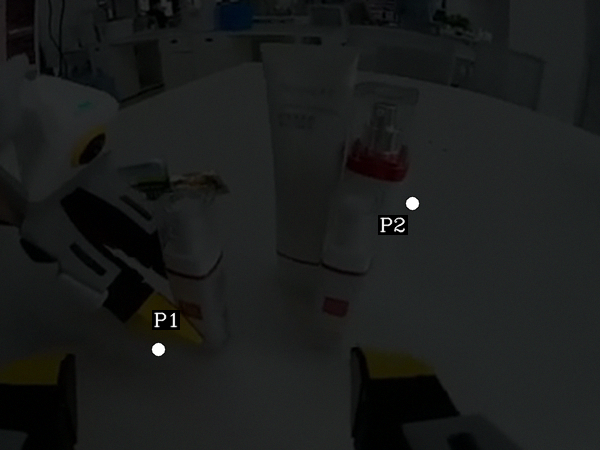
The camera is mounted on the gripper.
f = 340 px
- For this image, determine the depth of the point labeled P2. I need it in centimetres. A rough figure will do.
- From where the picture was taken, the point labeled P2 is about 40 cm away.
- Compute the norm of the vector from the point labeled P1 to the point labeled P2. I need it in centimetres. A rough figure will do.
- The distance from the point labeled P1 to the point labeled P2 is 32 cm.
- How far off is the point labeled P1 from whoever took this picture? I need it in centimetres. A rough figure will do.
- The range from the camera to the point labeled P1 is 22 cm.
